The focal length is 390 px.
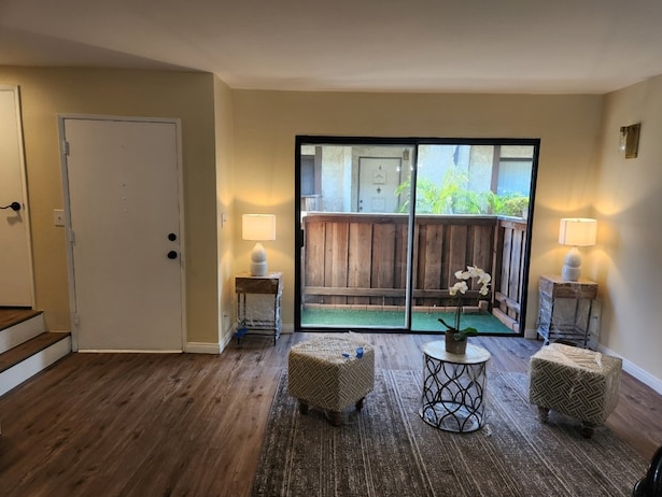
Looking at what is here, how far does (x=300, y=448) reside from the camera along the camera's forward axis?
2.28 meters

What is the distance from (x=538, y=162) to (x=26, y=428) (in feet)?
15.5

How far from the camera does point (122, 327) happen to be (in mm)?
3585

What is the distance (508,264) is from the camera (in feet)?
14.6

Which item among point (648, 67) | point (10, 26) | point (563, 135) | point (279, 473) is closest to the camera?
point (279, 473)

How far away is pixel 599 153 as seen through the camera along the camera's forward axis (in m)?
3.89

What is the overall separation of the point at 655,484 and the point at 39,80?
4.52m

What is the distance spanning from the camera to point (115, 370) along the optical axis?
3.26 metres

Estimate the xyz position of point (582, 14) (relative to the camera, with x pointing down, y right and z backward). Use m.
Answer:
(-1.26, 1.36, -2.08)

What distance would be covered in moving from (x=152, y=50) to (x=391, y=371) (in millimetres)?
3113

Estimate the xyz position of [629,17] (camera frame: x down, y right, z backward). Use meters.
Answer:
(-1.26, 1.63, -2.12)

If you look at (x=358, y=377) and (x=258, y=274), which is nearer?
(x=358, y=377)

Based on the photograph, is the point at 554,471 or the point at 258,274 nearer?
the point at 554,471

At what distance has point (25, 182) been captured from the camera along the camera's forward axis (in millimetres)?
3391

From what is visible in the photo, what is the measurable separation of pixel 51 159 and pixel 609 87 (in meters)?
5.04

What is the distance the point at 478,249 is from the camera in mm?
4528

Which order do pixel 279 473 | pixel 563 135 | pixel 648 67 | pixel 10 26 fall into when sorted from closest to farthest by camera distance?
pixel 279 473 → pixel 10 26 → pixel 648 67 → pixel 563 135

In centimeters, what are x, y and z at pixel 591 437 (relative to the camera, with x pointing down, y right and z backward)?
(117, 161, -240)

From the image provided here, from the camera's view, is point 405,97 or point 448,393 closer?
point 448,393

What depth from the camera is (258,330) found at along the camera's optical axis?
13.4 feet

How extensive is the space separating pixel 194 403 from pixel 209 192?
1.76m

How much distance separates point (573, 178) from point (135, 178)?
4.22 meters

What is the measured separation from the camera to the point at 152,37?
2.55 meters
